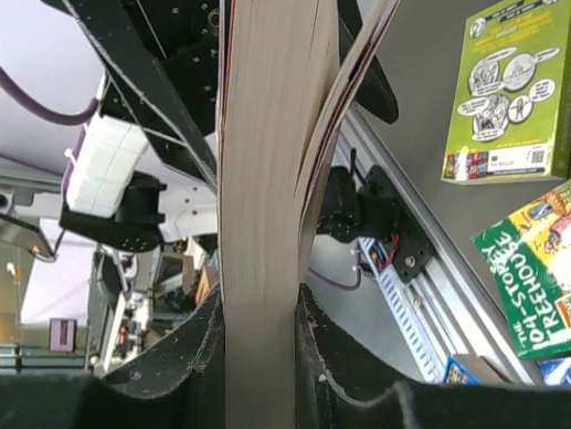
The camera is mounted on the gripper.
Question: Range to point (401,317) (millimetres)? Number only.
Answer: 598

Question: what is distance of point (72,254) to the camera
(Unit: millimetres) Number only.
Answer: 3735

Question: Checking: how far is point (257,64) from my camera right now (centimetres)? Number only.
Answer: 10.7

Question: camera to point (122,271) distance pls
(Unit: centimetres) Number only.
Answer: 77.0

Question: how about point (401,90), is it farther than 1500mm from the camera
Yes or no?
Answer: no

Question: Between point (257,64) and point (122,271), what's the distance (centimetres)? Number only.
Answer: 73.7

